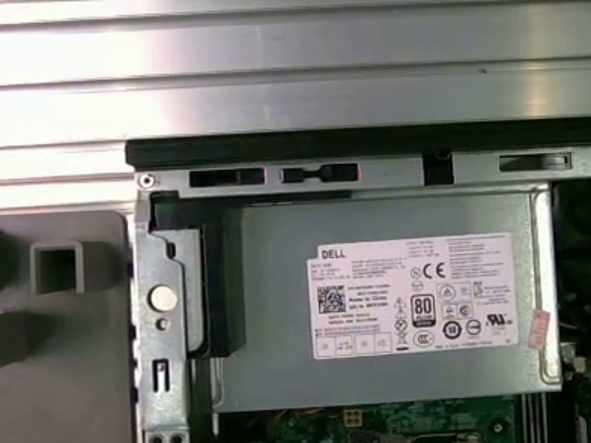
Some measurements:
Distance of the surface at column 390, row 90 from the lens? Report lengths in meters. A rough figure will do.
0.38

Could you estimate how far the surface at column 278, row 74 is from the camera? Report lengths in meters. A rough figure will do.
0.39

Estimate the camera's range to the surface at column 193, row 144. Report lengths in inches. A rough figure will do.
9

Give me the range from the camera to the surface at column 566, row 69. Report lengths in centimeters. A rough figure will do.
38

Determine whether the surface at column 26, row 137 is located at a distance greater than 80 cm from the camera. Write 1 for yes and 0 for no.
0

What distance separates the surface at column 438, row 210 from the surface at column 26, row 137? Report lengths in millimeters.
290

